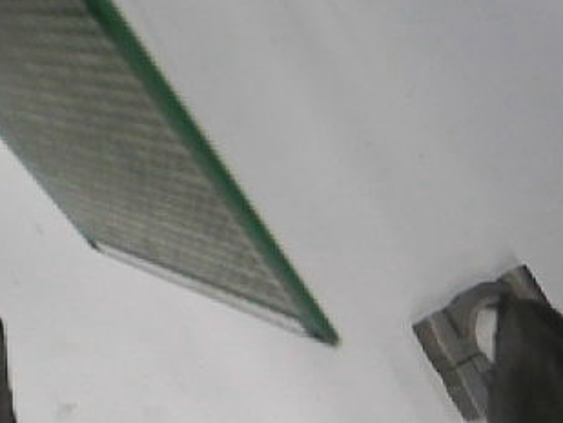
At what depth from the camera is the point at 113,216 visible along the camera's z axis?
140mm

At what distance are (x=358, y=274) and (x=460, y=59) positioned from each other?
0.362ft

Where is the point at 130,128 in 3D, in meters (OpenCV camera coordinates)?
(-0.018, -0.010, 0.107)

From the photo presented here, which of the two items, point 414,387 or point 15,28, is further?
point 414,387

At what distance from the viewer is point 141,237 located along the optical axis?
0.455ft

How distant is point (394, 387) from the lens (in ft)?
1.071

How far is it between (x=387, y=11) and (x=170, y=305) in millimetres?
159

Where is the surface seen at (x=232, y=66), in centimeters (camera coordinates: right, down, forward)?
(-1.9, -5.6, 34.4)

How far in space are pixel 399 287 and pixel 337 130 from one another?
0.064 m

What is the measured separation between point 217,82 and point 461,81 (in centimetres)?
10.7

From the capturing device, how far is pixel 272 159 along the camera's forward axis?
1.107 feet

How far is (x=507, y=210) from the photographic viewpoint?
1.200 ft

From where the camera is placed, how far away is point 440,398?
33.1 cm

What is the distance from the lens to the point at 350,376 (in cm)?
32.2

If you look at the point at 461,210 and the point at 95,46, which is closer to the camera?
the point at 95,46

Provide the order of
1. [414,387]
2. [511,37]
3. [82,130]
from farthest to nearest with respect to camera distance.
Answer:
[511,37]
[414,387]
[82,130]

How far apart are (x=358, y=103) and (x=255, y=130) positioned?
4.6cm

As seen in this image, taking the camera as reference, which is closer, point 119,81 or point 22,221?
point 119,81

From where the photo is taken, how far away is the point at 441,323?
1.073 feet

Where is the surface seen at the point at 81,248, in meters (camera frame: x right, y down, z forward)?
(-0.068, 0.013, 0.303)

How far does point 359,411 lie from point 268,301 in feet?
0.677

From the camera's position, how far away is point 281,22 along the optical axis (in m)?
0.357

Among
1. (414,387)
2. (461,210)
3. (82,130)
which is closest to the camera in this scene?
(82,130)
